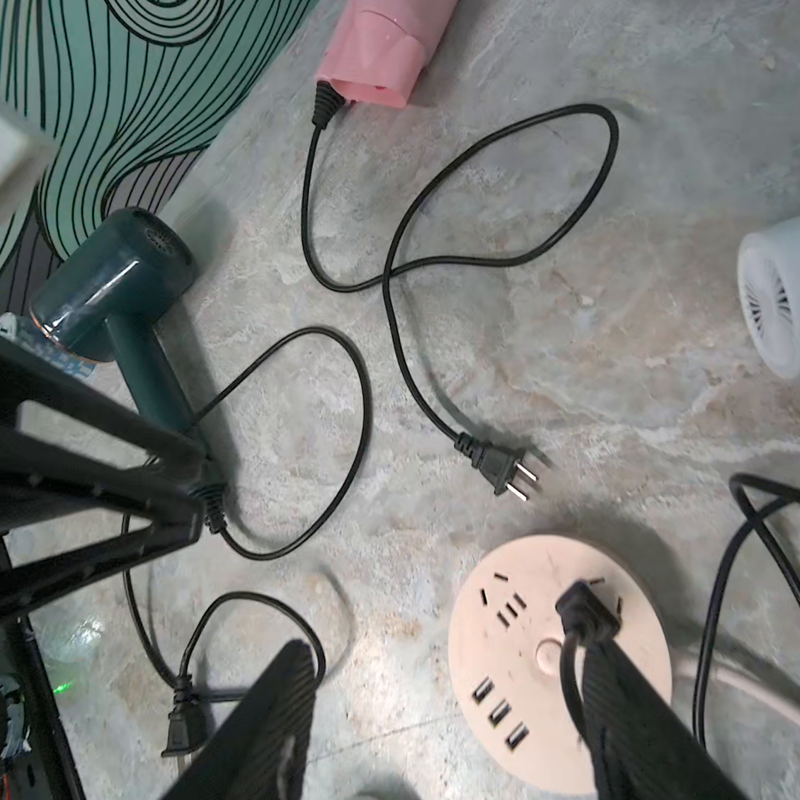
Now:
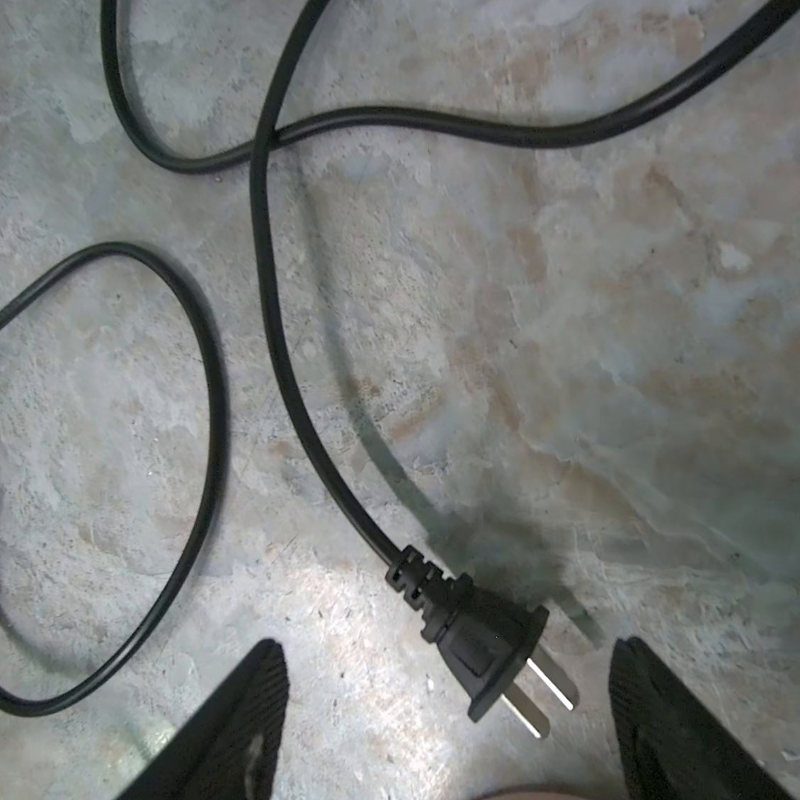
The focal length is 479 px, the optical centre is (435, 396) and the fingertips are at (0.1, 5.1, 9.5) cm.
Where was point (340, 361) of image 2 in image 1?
[426, 365]
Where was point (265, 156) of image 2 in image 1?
[388, 280]
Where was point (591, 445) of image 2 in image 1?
[539, 382]
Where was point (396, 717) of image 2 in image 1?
[462, 523]
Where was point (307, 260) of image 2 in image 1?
[407, 323]
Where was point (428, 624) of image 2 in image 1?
[472, 459]
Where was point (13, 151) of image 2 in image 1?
[249, 291]
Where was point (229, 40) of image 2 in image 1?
[364, 233]
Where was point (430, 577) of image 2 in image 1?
[473, 441]
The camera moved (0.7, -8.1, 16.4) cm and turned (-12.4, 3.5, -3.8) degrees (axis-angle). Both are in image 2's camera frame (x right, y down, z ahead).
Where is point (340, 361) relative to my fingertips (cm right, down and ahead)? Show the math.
Same point in image 1: (426, 365)
Lens distortion: small
Corrected for the turn = (426, 365) rotated by (12.4, -3.5, 3.8) degrees = (401, 256)
Parallax in y = 256 − 361 = -105 px
Pixels from centre = 256 − 396 = -140 px
Depth = (focal length × move down − pixels from centre × move ahead) ÷ parallax = (479 × (-8.1) − (-140) × 16.4) ÷ (-105) = (-3879.9 − (-2296)) ÷ (-105) = -1583.9 ÷ (-105) = 15.1 cm
Right of the camera = (x − centre x) × depth ÷ focal length = (340 − 435) × 15.1 ÷ 479 = -3.0 cm
Down from the camera = (y − centre y) × depth ÷ focal length = (361 − 396) × 15.1 ÷ 479 = -1.1 cm
Offset = (right, down, depth) − fingertips = (-3.0, -1.1, 15.1) − (0.1, 5.1, 9.5) = (-3.1, -6.2, 5.6) cm
Between the fingers? no
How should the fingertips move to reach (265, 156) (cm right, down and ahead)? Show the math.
Same point in image 1: (388, 280)
Lens distortion: small
Corrected for the turn = (388, 280) rotated by (12.4, -3.5, 3.8) degrees = (365, 157)
Parallax in x = 365 − 265 = 100 px
Pixels from centre = 365 − 435 = -70 px
Depth = (focal length × move right − pixels from centre × move ahead) ÷ parallax = (479 × 0.7 − (-70) × 16.4) ÷ 100 = (335.3 − (-1148)) ÷ 100 = 1483.3 ÷ 100 = 14.8 cm
Right of the camera ≈ -5.3 cm
Down from the camera ≈ -6.9 cm
Offset = (right, down, depth) − fingertips = (-5.3, -6.9, 14.8) − (0.1, 5.1, 9.5) = (-5.4, -12.0, 5.3) cm
Between the fingers? no
